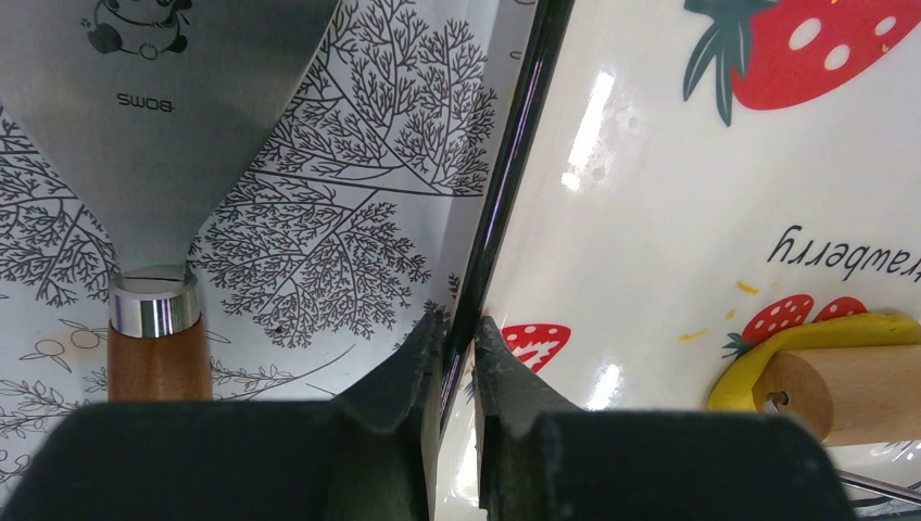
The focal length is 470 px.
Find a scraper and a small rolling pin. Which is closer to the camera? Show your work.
Scraper: at (148, 84), depth ~ 10.1 cm
Small rolling pin: at (845, 388), depth ~ 18.1 cm
Depths: 10.1 < 18.1
Closer to the camera: scraper
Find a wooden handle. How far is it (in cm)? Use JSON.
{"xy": [158, 366], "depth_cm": 12.0}
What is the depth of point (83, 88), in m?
0.099
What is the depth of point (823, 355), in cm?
19.1
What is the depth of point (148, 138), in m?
0.106
